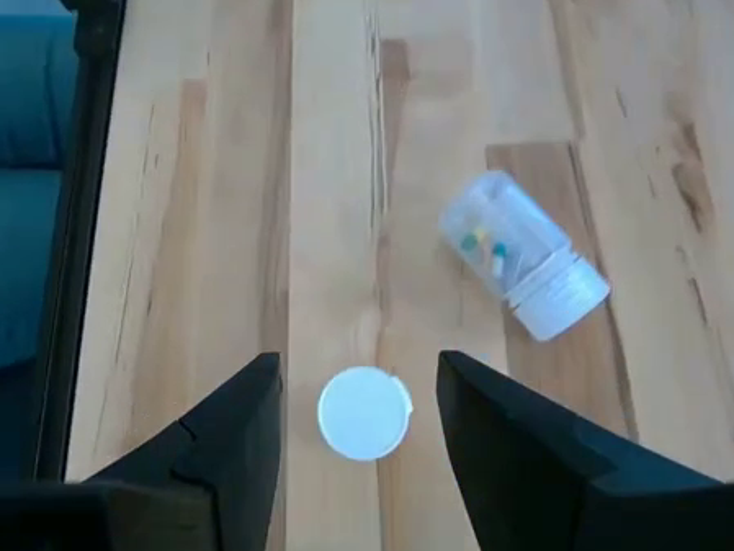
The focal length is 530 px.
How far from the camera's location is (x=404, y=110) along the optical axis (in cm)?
24.9

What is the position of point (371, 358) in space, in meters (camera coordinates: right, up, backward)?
(0.001, -0.034, -0.216)

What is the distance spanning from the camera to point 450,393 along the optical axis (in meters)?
0.097

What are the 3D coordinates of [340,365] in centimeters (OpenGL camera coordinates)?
(-1.1, -3.7, -21.6)

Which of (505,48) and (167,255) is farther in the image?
(505,48)

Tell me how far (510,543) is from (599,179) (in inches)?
7.53

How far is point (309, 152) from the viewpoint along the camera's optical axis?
246mm

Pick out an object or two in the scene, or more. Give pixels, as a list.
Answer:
- clear bottle (520, 257)

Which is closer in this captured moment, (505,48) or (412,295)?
(412,295)

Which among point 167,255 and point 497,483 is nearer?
point 497,483

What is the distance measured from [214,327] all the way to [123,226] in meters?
0.070

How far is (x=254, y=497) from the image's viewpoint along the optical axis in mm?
75

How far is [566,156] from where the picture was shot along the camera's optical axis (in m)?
0.237

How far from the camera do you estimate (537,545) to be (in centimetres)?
7.0

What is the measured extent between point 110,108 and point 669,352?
0.278m

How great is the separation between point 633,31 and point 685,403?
0.166 m

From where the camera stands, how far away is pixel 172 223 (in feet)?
0.785

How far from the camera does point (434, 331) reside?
8.58 inches
